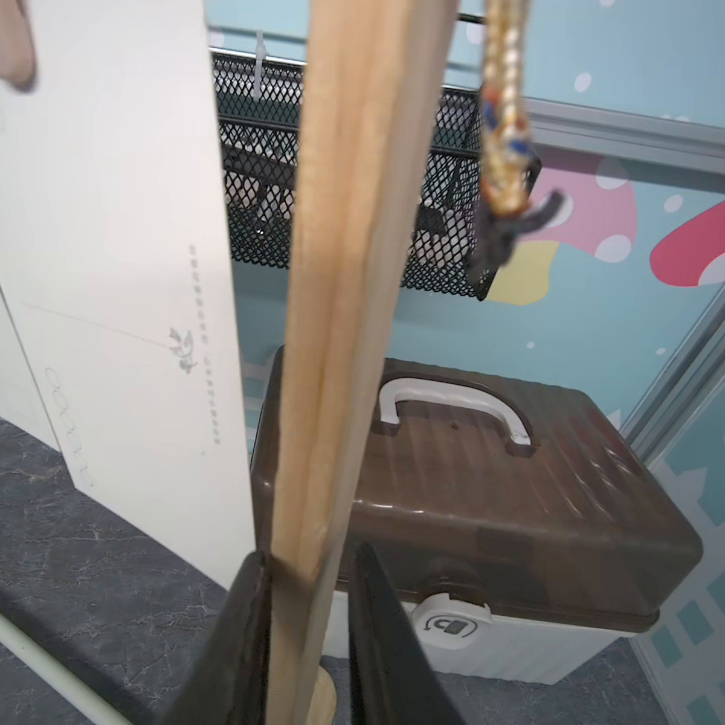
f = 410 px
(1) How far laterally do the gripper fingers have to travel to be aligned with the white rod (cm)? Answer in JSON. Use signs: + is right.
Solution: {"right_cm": -19.8}
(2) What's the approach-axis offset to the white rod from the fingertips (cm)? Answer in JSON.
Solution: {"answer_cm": 12.2}
